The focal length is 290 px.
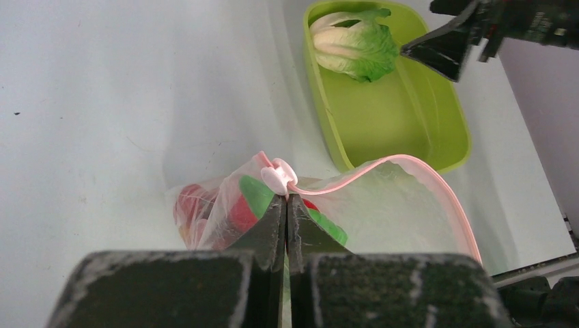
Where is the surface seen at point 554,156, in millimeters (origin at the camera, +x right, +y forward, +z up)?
(651, 719, 19)

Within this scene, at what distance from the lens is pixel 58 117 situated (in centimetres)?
42.6

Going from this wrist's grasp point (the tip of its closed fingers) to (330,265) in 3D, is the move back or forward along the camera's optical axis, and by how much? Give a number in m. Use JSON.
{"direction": "back", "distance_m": 0.116}

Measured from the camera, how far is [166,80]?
0.488m

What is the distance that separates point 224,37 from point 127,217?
1.166 ft

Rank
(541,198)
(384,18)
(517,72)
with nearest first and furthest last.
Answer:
1. (384,18)
2. (541,198)
3. (517,72)

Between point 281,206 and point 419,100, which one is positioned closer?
point 281,206

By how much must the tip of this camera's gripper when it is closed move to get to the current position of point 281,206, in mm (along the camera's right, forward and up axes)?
(-3, -23, 1)

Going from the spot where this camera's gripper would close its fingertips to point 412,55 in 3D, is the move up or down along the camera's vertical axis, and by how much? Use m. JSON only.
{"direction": "up", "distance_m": 0.153}

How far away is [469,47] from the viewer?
1.001 ft

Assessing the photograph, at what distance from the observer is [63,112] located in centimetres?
43.0

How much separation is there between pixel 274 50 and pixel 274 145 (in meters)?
0.194

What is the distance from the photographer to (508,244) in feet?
1.955

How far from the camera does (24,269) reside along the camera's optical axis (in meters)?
0.368

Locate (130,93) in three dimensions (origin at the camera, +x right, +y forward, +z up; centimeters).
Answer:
(-25.7, 46.5, 11.2)

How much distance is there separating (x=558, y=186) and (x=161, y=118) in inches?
35.02

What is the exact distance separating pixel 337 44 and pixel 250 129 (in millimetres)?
217

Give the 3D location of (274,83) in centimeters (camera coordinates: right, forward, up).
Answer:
(-3.1, 54.6, 15.1)

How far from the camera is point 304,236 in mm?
92

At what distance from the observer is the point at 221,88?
1.683ft

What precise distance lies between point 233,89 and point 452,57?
1.125ft

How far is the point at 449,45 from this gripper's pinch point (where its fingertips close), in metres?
0.285

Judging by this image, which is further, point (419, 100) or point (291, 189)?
point (419, 100)

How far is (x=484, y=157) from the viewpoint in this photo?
2.111ft

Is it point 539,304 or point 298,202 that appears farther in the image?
point 539,304

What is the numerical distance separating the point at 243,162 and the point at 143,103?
0.607 ft

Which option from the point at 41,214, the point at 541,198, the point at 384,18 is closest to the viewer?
the point at 41,214
